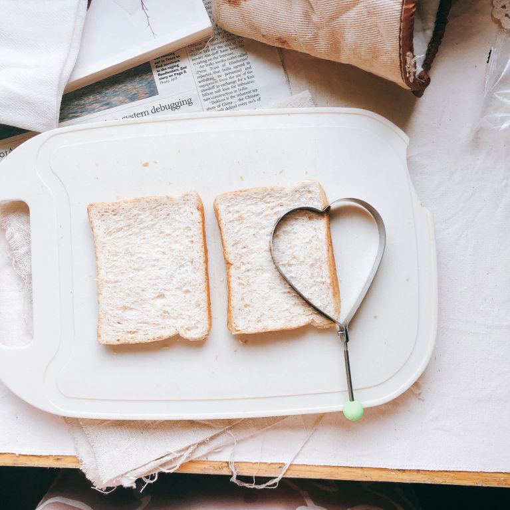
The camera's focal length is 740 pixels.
Operator: what length is the heart-shaped cookie cutter
(Unit: centimetres)
Robot: I make the heart-shaped cookie cutter about 16.0 cm.
Operator: How far should the jaws open to grab the slice of white bread at pixel (291, 253)? (Unit: centimetres)
Robot: That'd be about 7.9 cm.
Operator: If you stretched a string from the slice of white bread at pixel (291, 253) straight to the heart-shaped cookie cutter at pixel (343, 326), how long would it be? (Unit: centimetres)
Robot: Estimated: 6.5 cm.
